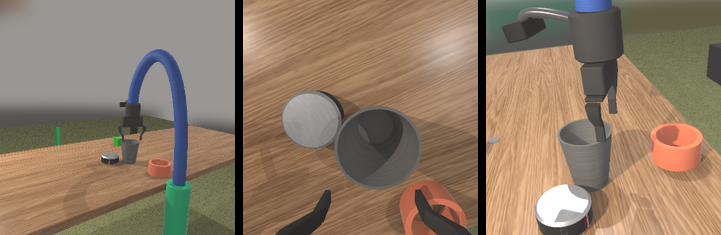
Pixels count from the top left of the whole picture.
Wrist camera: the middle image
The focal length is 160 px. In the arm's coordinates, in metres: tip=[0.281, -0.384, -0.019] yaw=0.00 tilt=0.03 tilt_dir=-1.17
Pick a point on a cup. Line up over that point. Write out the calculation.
Cup: pixel (377, 147)
Spot straight below the gripper: (372, 186)
Error right in the picture ~ 0.008 m
Error up in the picture ~ 0.011 m
Picture right, in the arm's axes = (cos(yaw), sin(yaw)) = (cos(0.00), sin(0.00)) = (1.000, 0.000)
Picture up, in the arm's axes = (-sin(yaw), cos(yaw)) = (0.000, 1.000)
Move = error right * picture right + error up * picture up = 0.008 * (1.000, 0.000) + 0.011 * (0.000, 1.000) = (0.008, 0.011) m
New position = tip + move = (0.281, -0.384) + (0.008, 0.011) = (0.289, -0.373) m
Distance to move = sqrt(0.008**2 + 0.011**2) = 0.014 m
Lined up before moving (within 0.02 m)? 0.014 < 0.02, so yes
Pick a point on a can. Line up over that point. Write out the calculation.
Can: pixel (312, 118)
Spot straight below the gripper: (372, 186)
Error right in the picture ~ -0.084 m
Error up in the picture ~ 0.060 m
Picture right, in the arm's axes = (cos(yaw), sin(yaw)) = (cos(0.00), sin(0.00)) = (1.000, 0.000)
Picture up, in the arm's axes = (-sin(yaw), cos(yaw)) = (0.000, 1.000)
Move = error right * picture right + error up * picture up = -0.084 * (1.000, 0.000) + 0.060 * (0.000, 1.000) = (-0.084, 0.060) m
New position = tip + move = (0.281, -0.384) + (-0.084, 0.060) = (0.197, -0.324) m
Distance to move = sqrt((-0.084)**2 + 0.060**2) = 0.103 m
Lined up before moving (within 0.02 m)? 0.103 >= 0.02, so no
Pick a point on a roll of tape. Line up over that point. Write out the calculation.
Roll of tape: pixel (433, 197)
Spot straight below the gripper: (372, 186)
Error right in the picture ~ 0.092 m
Error up in the picture ~ -0.058 m
Picture right, in the arm's axes = (cos(yaw), sin(yaw)) = (cos(0.00), sin(0.00)) = (1.000, 0.000)
Picture up, in the arm's axes = (-sin(yaw), cos(yaw)) = (0.000, 1.000)
Move = error right * picture right + error up * picture up = 0.092 * (1.000, 0.000) + (-0.058) * (0.000, 1.000) = (0.092, -0.058) m
New position = tip + move = (0.281, -0.384) + (0.092, -0.058) = (0.373, -0.442) m
Distance to move = sqrt(0.092**2 + (-0.058)**2) = 0.109 m
Lined up before moving (within 0.02 m)? 0.109 >= 0.02, so no
